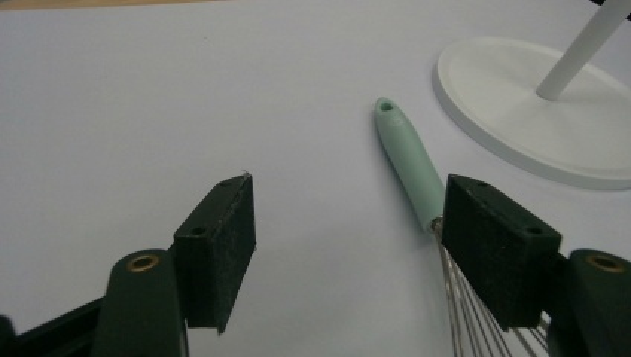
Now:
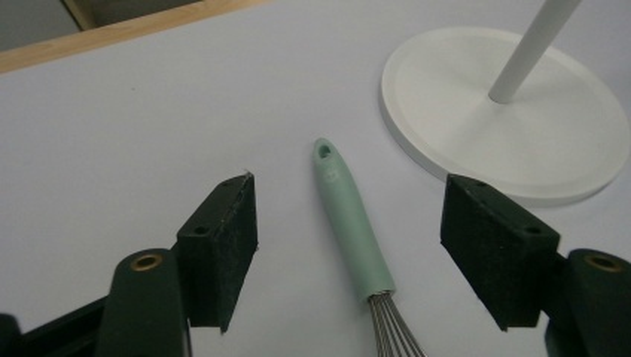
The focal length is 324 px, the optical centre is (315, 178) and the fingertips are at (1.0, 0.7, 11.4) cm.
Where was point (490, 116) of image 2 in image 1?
[538, 108]
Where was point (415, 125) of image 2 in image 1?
[469, 104]
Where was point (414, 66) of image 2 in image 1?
[466, 60]
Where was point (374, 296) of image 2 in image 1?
[437, 220]
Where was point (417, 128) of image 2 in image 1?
[471, 106]
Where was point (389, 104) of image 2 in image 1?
[445, 85]
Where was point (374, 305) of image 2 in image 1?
[438, 229]
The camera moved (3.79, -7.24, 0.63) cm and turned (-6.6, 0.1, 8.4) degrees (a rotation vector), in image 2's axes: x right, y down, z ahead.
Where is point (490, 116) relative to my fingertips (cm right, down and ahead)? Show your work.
Match in image 1: (538, 108)
Lens distortion: small
Without the rotation = (538, 108) rotated by (6.6, -0.1, -8.4) degrees = (530, 34)
Shift in y = 34 − 116 = -82 px
Pixels from centre = 34 − 178 = -144 px
Depth = (focal length × move down − pixels from centre × move ahead) / shift = (324 × (-7.24) − (-144) × 0.63) / (-82) = (-2345.76 − (-90.72)) / (-82) = -2255.04 / (-82) = 27.5 cm
Right of the camera = (x − centre x) × depth / focal length = (490 − 315) × 27.5 / 324 = 14.9 cm
Down from the camera = (y − centre y) × depth / focal length = (116 − 178) × 27.5 / 324 = -5.3 cm
From the fingertips = (right, down, depth) − fingertips = (14.9, -5.3, 27.5) − (1.0, 0.7, 11.4) = (13.9, -6.0, 16.1) cm
Between the fingers? no
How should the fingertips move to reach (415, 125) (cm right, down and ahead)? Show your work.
Match in image 1: (469, 104)
Lens distortion: small
Without the rotation = (469, 104) rotated by (6.6, -0.1, -8.4) degrees = (458, 41)
Shift in y = 41 − 125 = -84 px
Pixels from centre = 41 − 178 = -137 px
Depth = (focal length × move down − pixels from centre × move ahead) / shift = (324 × (-7.24) − (-137) × 0.63) / (-84) = (-2345.76 − (-86.31)) / (-84) = -2259.45 / (-84) = 26.9 cm
Right of the camera = (x − centre x) × depth / focal length = (415 − 315) × 26.9 / 324 = 8.3 cm
Down from the camera = (y − centre y) × depth / focal length = (125 − 178) × 26.9 / 324 = -4.4 cm
From the fingertips = (right, down, depth) − fingertips = (8.3, -4.4, 26.9) − (1.0, 0.7, 11.4) = (7.3, -5.1, 15.5) cm
Between the fingers? no
